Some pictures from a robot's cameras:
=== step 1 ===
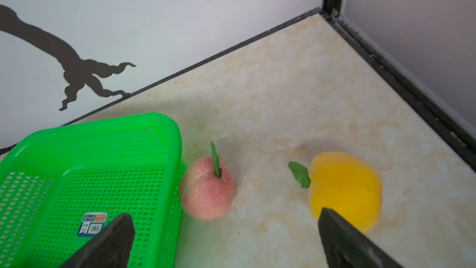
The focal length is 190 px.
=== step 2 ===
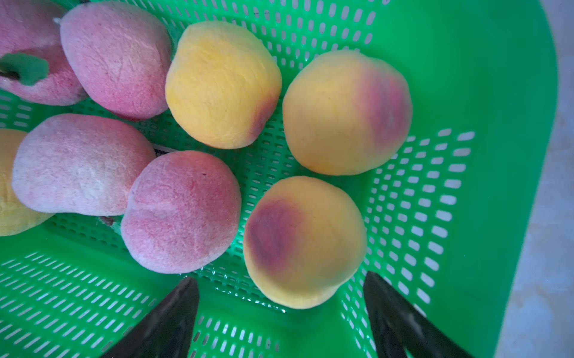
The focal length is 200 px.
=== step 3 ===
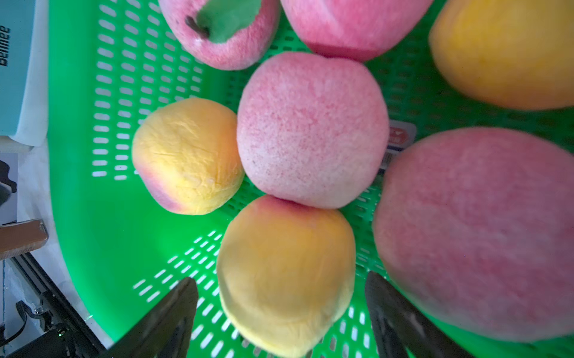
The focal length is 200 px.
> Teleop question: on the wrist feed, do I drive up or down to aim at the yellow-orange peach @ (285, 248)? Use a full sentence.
Aiming the end effector at the yellow-orange peach @ (285, 248) requires, in the camera image, a move up.
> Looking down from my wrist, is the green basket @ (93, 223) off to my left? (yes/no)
Yes
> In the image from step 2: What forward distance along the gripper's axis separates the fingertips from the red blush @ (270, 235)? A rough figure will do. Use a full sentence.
In the gripper's forward direction, the gap from the tips to the red blush @ (270, 235) measures 22 millimeters.
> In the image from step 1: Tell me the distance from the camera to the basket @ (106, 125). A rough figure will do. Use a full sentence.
The basket @ (106, 125) has a depth from the camera of 317 millimeters.
